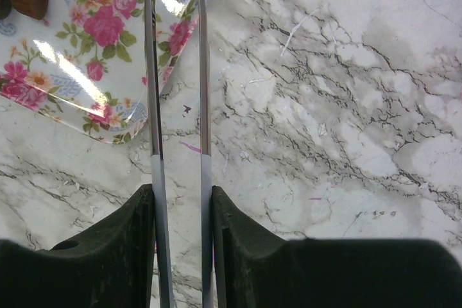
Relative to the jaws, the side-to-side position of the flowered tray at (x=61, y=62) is 3.5 in to the left.
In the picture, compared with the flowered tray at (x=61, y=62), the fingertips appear lower.
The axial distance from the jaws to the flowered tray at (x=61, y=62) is 3.8 in.
